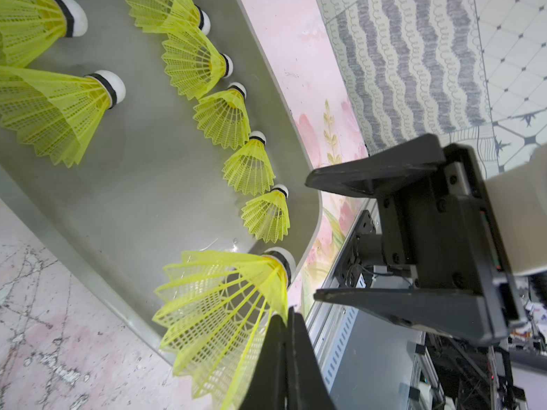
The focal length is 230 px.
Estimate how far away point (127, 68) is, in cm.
22.6
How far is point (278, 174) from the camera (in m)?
0.35
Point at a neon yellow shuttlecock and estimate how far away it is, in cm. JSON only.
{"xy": [36, 113], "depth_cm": 17.6}
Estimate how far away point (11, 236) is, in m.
0.17
